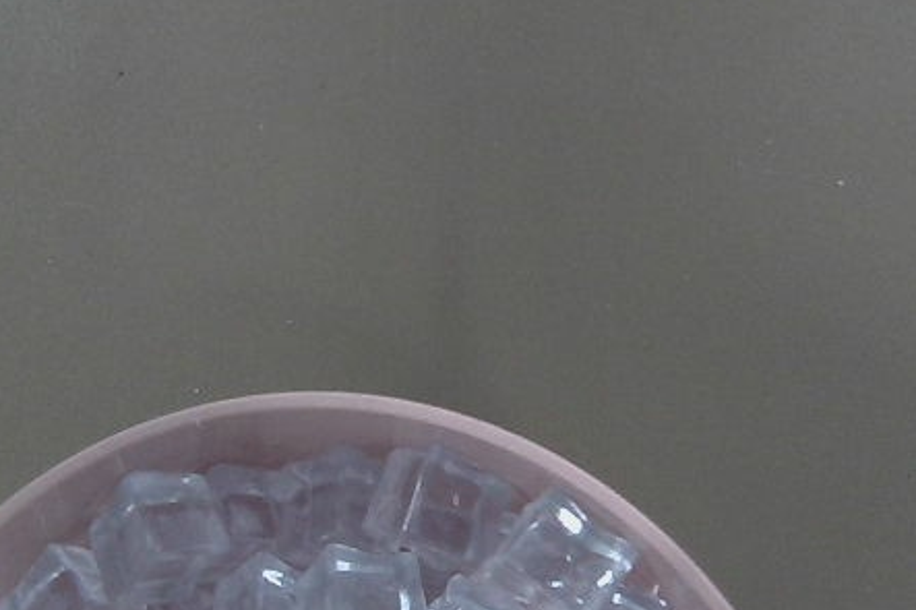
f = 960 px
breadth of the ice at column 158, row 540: 2.6 cm
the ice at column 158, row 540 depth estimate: 20.5 cm
